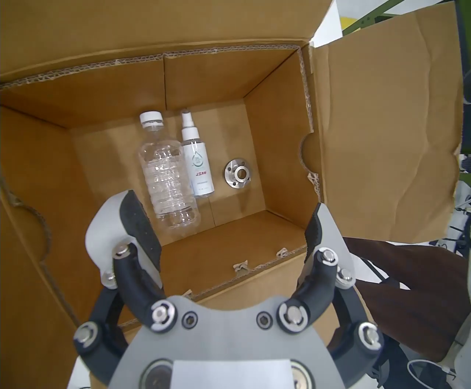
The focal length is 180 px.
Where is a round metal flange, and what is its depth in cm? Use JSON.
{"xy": [237, 170], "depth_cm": 30.9}
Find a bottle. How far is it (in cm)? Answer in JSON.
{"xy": [160, 153], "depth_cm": 26.3}
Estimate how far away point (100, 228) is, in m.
0.085
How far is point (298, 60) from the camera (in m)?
0.190
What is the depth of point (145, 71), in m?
0.164
